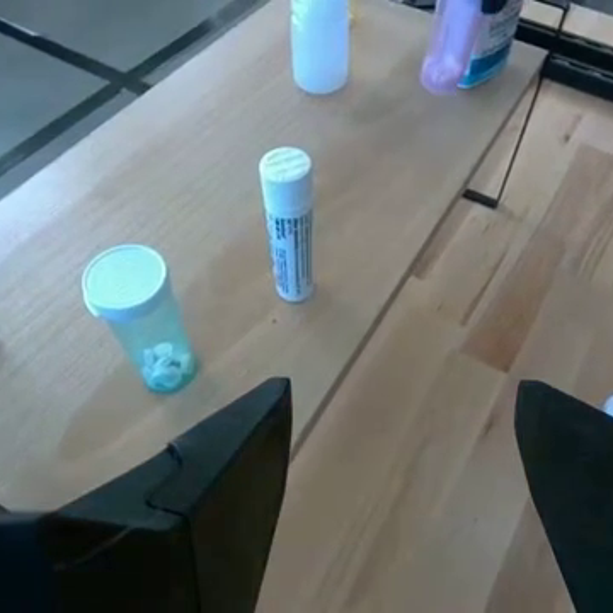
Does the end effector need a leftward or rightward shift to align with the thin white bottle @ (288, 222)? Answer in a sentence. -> In this image, the thin white bottle @ (288, 222) sits on the gripper's left.
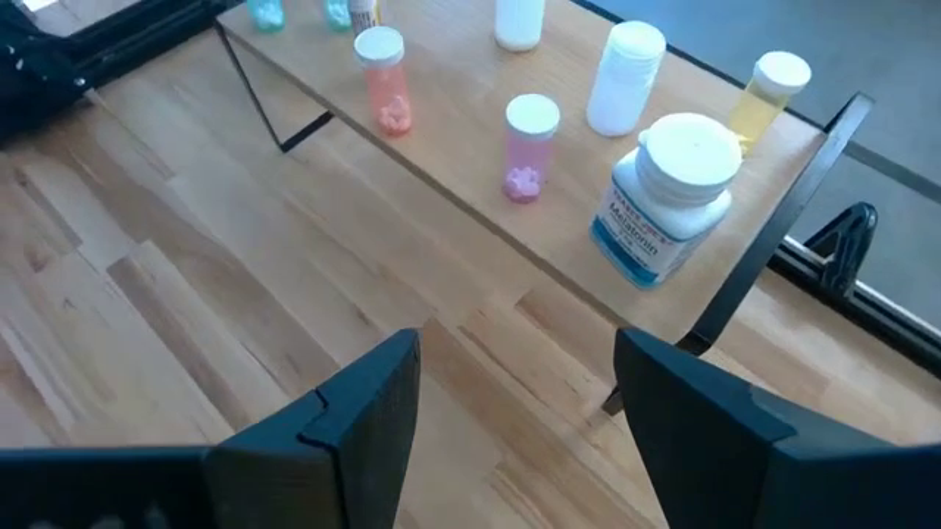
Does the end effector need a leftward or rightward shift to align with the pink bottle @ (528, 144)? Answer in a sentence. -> In this image, the pink bottle @ (528, 144) sits on the gripper's right.
